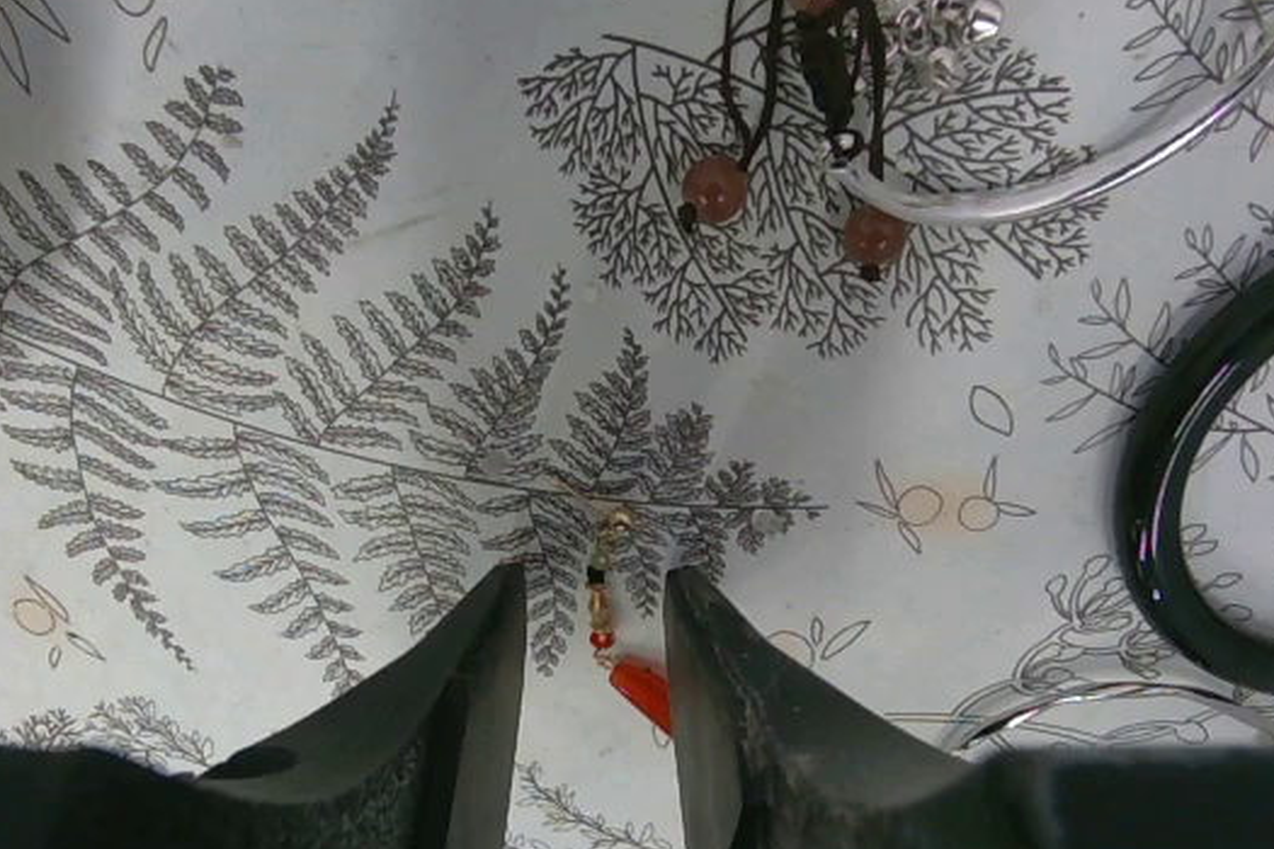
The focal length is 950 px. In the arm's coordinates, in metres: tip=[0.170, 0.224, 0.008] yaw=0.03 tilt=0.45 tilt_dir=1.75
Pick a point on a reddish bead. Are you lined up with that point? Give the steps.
Reddish bead: pixel (644, 685)
Going straight down, the gripper lands at: (597, 576)
Offset right in the picture ≈ 0.007 m
Offset up in the picture ≈ -0.019 m
Picture right, in the arm's axes = (cos(yaw), sin(yaw)) = (cos(0.03), sin(0.03)) = (1.000, 0.030)
Picture up, in the arm's axes = (-sin(yaw), cos(yaw)) = (-0.030, 1.000)
Move = offset right * picture right + offset up * picture up = 0.007 * (1.000, 0.030) + (-0.019) * (-0.030, 1.000) = (0.008, -0.019) m
New position = tip + move = (0.170, 0.224) + (0.008, -0.019) = (0.178, 0.205) m
Distance to move = sqrt(0.008^2 + (-0.019)^2) = 0.021 m
Lined up (within 0.02 m)? 0.021 >= 0.02, so no
